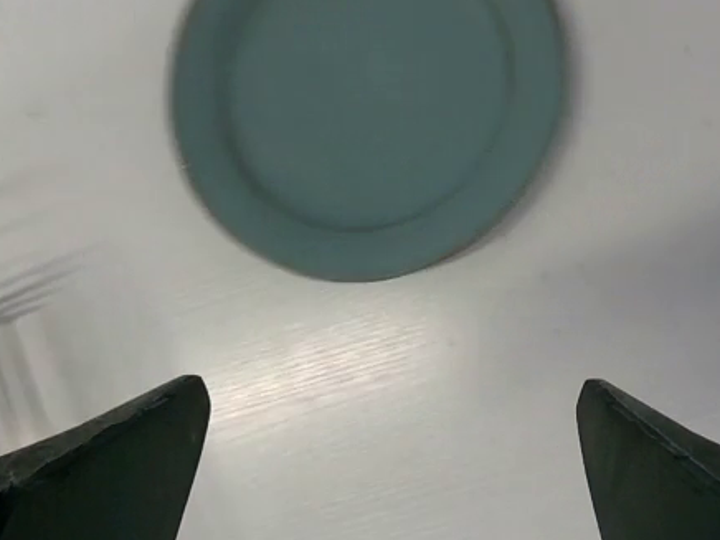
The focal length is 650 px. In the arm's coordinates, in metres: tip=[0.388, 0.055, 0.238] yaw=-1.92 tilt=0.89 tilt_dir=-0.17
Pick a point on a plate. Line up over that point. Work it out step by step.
Plate: at (369, 75)
Where the gripper would land: (489, 344)
Gap right in the picture ≈ -0.066 m
Gap up in the picture ≈ 0.149 m
Picture right, in the arm's axes = (cos(yaw), sin(yaw)) = (cos(-1.92), sin(-1.92)) = (-0.342, -0.940)
Picture up, in the arm's axes = (-sin(yaw), cos(yaw)) = (0.940, -0.342)
Move = gap right × picture right + gap up × picture up = -0.066 × (-0.342, -0.940) + 0.149 × (0.940, -0.342) = (0.163, 0.011) m
Goal = tip + move = (0.388, 0.055) + (0.163, 0.011) = (0.551, 0.066) m
Distance to move = √(0.163² + 0.011²) = 0.163 m
Lined up to begin with (within 0.02 m)? 0.163 ≥ 0.02, so no
